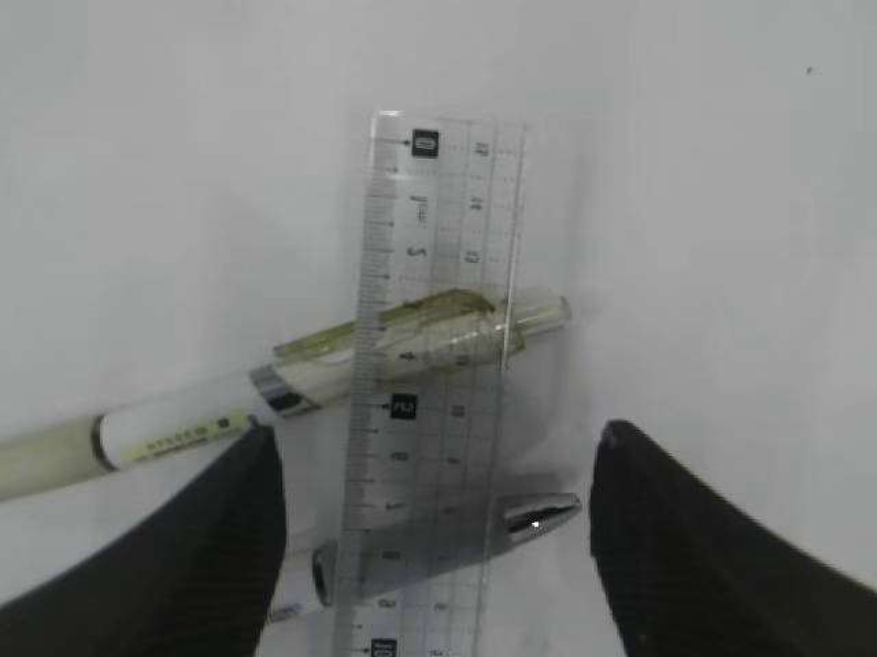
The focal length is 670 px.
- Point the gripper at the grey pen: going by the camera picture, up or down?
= down
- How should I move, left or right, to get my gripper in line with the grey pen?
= right
